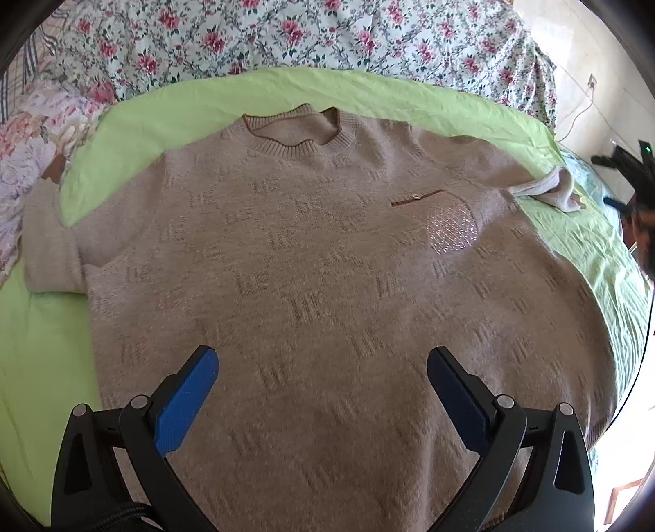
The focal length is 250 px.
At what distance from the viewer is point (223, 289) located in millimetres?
174

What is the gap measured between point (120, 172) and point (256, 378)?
337 millimetres

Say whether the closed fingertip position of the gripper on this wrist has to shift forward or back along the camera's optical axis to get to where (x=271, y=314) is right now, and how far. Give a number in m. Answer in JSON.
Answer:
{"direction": "forward", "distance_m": 0.037}

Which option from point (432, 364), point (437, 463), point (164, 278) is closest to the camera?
point (432, 364)

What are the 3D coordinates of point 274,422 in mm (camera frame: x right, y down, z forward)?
(-30, 91, 132)

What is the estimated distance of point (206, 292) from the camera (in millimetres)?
171

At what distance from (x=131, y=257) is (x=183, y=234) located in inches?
2.15

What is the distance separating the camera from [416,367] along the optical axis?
0.521 ft

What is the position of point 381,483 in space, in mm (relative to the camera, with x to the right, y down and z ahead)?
(35, 130, 113)

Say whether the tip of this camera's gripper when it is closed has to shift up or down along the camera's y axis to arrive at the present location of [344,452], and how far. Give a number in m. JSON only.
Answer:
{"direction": "down", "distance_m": 0.075}

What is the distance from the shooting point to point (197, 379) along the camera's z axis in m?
0.083

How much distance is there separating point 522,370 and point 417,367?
0.103 meters

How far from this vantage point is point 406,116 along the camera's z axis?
363 mm

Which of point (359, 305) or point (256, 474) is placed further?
point (359, 305)

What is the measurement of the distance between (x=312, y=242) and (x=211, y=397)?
14.2cm

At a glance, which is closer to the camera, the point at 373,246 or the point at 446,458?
the point at 446,458

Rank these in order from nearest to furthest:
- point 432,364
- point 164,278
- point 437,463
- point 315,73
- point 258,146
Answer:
point 432,364 < point 437,463 < point 164,278 < point 258,146 < point 315,73

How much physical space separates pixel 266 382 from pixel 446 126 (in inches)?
18.63

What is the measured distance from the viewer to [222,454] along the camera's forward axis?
116 millimetres

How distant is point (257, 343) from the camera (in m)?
0.156

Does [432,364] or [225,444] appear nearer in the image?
[432,364]

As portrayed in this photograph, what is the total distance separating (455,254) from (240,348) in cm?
20.4

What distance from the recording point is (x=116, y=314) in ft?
0.462

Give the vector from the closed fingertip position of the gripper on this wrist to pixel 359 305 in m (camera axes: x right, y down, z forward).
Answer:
(0.025, -0.011, 0.049)

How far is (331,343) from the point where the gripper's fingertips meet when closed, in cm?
3.5

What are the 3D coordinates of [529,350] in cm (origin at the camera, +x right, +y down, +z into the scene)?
(18.2, 6.8, 16.1)

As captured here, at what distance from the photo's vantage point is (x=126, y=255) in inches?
6.93
